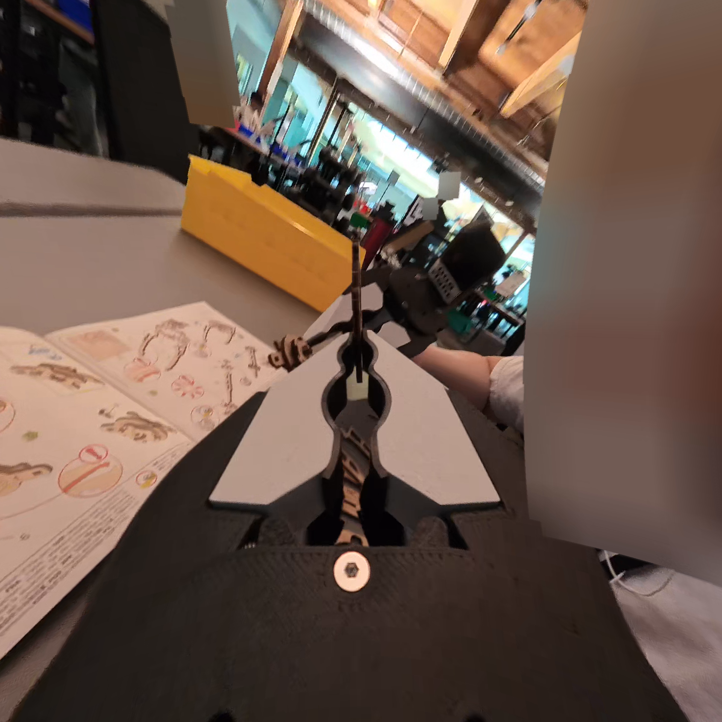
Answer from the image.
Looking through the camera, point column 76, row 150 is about 2.289 m away.
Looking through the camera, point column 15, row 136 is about 1.329 m away.
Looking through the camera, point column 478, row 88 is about 4.992 m away.
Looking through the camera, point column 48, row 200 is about 0.336 m away.
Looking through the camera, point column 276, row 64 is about 4.973 m away.
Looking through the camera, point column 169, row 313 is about 0.292 m away.
